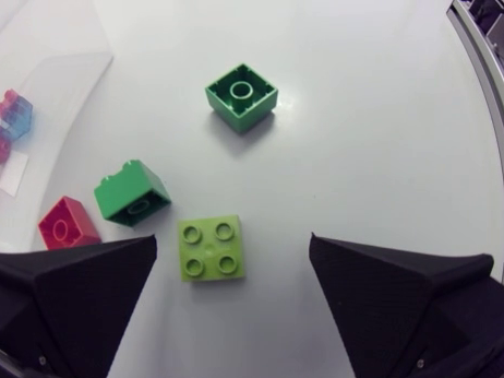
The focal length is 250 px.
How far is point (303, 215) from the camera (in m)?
0.137
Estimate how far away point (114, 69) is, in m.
0.187
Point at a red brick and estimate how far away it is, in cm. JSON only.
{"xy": [69, 224], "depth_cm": 12.6}
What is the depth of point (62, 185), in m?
0.156
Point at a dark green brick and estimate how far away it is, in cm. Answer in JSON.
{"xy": [133, 193], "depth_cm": 11.6}
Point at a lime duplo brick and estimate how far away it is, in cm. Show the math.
Pixel: (211, 248)
Endpoints: (207, 218), (214, 280)
Size in the image = sqrt((214 - 207)**2 + (280 - 218)**2) = 62 px
Actual size ~ 3.1 cm
Distance from the camera = focal length * actual size / size in the image = 250 * 3.1 / 62 = 12.5 cm
